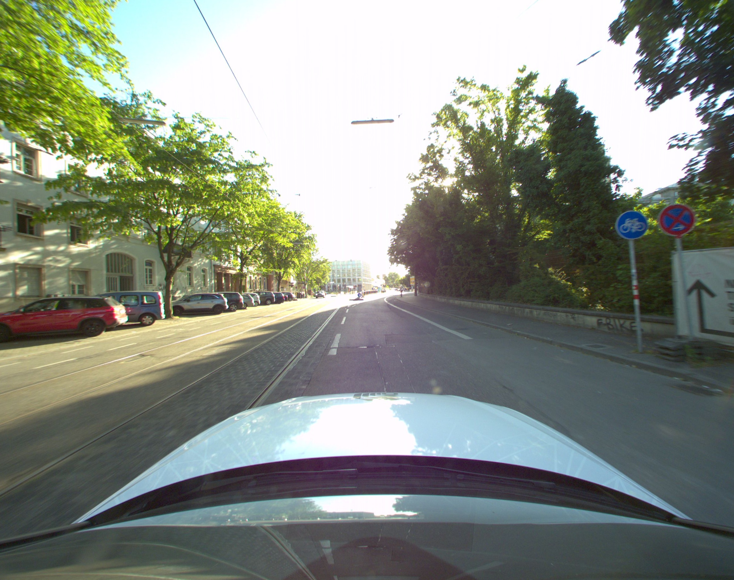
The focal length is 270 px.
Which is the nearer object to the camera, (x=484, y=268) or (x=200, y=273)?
(x=484, y=268)

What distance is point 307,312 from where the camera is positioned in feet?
64.7

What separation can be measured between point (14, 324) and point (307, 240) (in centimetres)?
3269

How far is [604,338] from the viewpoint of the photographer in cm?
718

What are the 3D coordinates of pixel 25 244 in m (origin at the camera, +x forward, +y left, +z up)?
(13.79, 17.40, 2.15)

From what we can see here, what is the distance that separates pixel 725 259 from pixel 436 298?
24791 millimetres

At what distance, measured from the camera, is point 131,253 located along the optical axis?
2032 centimetres

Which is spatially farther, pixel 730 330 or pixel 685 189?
pixel 685 189

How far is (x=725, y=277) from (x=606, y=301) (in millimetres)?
4288

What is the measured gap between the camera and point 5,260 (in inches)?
511

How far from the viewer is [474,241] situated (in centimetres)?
1595

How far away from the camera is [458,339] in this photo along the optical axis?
27.2ft

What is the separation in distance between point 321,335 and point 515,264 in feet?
37.4

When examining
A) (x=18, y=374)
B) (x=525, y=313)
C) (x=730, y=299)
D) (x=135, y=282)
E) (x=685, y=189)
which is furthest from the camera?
(x=135, y=282)

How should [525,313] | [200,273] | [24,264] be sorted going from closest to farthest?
1. [525,313]
2. [24,264]
3. [200,273]

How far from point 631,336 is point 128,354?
44.8 ft

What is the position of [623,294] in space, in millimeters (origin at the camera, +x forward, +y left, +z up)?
(8095, -7423, -163)

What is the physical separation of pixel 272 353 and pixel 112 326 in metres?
9.49

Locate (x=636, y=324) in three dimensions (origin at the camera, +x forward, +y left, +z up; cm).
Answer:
(724, -697, -95)

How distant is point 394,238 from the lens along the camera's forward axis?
32.5 meters

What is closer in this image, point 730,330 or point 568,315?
point 730,330

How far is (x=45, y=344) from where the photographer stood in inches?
385

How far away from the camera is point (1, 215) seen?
1290 centimetres
